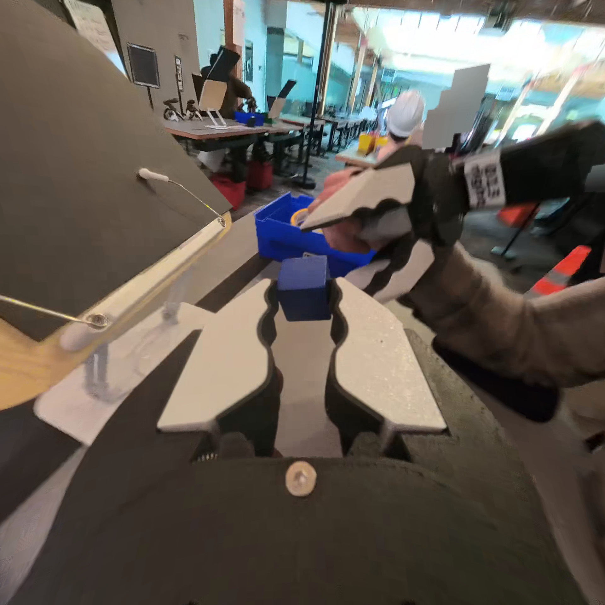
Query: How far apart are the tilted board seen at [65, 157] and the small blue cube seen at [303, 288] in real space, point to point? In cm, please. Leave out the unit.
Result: 24.8
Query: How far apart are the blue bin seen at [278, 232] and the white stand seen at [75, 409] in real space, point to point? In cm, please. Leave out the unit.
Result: 42.9
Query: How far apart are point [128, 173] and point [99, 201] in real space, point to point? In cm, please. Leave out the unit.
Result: 5.5
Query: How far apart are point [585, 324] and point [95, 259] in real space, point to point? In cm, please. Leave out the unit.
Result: 52.3
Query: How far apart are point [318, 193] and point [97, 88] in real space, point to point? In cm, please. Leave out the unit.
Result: 374.0
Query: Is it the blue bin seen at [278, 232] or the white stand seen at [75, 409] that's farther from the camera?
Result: blue bin
